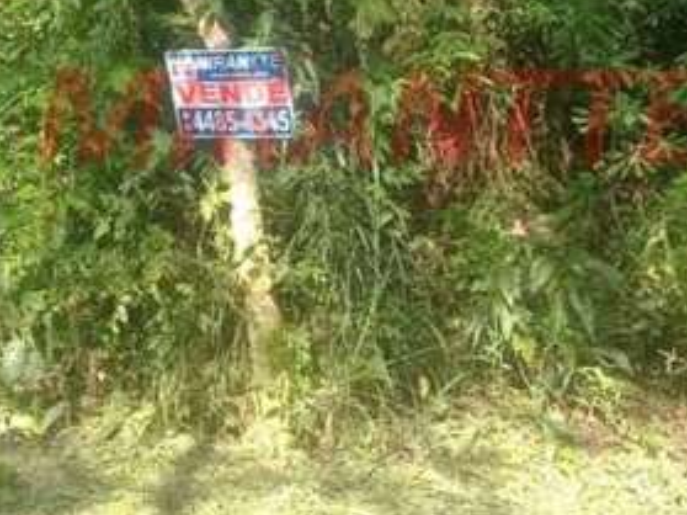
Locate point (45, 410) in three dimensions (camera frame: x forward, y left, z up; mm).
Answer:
(5127, 922, -471)

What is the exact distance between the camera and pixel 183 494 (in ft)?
15.2

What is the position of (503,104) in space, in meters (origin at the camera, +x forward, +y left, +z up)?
(5.33, -0.52, 0.50)

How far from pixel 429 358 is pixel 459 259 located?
318 mm

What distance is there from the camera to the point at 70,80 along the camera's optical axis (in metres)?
4.74

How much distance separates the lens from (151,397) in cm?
506

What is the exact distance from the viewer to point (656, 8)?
568 cm

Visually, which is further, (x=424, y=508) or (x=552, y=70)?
(x=552, y=70)

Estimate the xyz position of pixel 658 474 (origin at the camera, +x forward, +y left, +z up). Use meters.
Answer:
(4.82, -0.92, -0.63)

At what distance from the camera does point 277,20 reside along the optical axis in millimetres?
4798

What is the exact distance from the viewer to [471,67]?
204 inches

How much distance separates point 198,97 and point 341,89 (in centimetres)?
46

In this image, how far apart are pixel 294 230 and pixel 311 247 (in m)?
0.11

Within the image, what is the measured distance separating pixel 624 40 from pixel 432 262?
104cm

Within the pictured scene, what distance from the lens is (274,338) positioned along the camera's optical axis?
4868mm

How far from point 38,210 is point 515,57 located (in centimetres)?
180

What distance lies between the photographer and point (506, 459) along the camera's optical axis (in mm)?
4883

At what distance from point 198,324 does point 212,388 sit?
8.0 inches

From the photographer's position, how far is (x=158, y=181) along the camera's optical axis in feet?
16.3
